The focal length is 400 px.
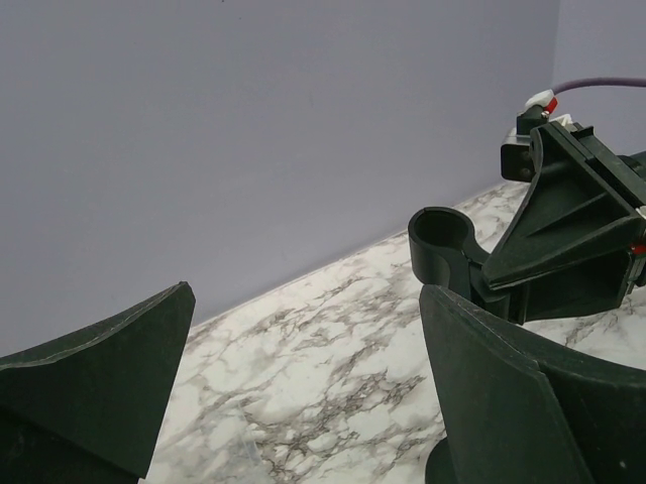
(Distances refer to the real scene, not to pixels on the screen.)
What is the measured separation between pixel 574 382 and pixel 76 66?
0.643 m

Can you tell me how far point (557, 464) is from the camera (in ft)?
0.215

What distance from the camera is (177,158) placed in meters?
0.620

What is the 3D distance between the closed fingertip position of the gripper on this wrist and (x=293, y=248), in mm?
635

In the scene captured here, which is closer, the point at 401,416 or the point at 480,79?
the point at 401,416

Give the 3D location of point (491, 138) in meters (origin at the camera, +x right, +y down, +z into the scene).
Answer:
(0.359, -0.235, 0.853)

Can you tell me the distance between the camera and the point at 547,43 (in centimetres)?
79.8

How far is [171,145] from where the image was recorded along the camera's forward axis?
0.608 metres

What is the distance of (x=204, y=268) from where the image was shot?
725mm

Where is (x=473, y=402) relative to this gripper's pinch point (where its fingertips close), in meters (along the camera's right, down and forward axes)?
(0.043, 0.019, -0.053)

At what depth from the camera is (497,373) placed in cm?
8.3

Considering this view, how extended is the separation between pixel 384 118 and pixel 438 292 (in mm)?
653

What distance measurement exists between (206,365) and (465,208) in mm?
620

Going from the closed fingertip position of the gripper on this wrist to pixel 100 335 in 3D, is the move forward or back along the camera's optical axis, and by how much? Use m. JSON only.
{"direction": "back", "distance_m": 0.052}

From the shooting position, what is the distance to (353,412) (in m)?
0.538

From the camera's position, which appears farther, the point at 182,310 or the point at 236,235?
the point at 236,235

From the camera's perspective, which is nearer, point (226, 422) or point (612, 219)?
point (612, 219)

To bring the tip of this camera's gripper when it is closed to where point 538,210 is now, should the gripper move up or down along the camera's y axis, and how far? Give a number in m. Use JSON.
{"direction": "up", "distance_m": 0.041}

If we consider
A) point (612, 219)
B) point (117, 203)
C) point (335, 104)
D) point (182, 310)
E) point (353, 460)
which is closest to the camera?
point (182, 310)

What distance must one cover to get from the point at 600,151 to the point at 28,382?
0.298 m

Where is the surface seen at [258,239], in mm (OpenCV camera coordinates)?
(-125, -14, 742)

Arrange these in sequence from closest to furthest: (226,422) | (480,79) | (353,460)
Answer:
1. (353,460)
2. (226,422)
3. (480,79)

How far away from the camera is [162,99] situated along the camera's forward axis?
0.574 m

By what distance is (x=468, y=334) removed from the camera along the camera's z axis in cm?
9.8

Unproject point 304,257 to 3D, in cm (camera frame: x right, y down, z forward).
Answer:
(-4.3, 2.2, 80.2)

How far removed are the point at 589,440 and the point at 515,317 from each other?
0.680ft

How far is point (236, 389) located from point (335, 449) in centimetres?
19.3
